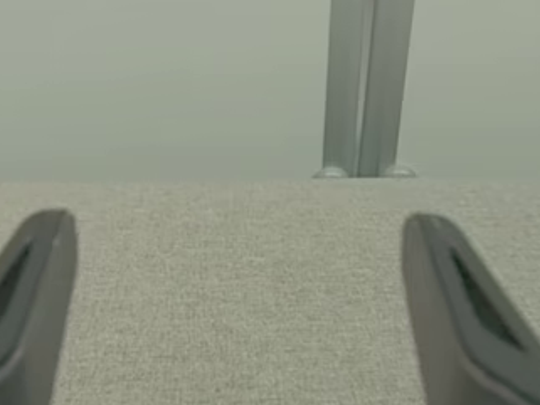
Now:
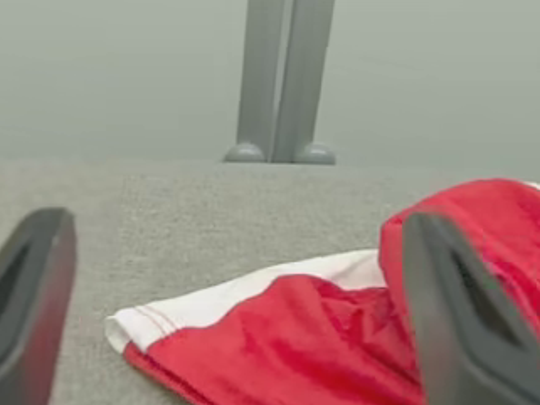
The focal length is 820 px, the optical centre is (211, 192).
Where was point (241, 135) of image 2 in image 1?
[327, 153]
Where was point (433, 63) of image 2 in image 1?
[509, 78]
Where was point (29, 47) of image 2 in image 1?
[125, 82]
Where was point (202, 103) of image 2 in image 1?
[288, 127]
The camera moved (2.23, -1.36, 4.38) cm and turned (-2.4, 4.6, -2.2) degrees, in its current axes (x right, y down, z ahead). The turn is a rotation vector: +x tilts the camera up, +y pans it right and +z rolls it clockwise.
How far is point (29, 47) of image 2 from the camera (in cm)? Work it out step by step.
In image 1: (125, 82)
Lens distortion: small
Without the rotation = (125, 82) rotated by (2.4, -4.6, 2.2) degrees = (62, 41)
Shift in x = 62 − 29 = 33 px
Pixels from centre = 62 − 211 = -149 px
Depth = (focal length × move right − pixels from centre × move ahead) / shift = (820 × 2.23 − (-149) × 4.38) / 33 = (1828.6 − (-652.62)) / 33 = 2481.22 / 33 = 75.2 cm
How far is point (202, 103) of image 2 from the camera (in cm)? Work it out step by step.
In image 1: (288, 127)
Lens distortion: small
Without the rotation = (288, 127) rotated by (2.4, -4.6, 2.2) degrees = (225, 94)
Shift in x = 225 − 202 = 23 px
Pixels from centre = 225 − 211 = 14 px
Depth = (focal length × move right − pixels from centre × move ahead) / shift = (820 × 2.23 − 14 × 4.38) / 23 = (1828.6 − 61.32) / 23 = 1767.28 / 23 = 76.8 cm
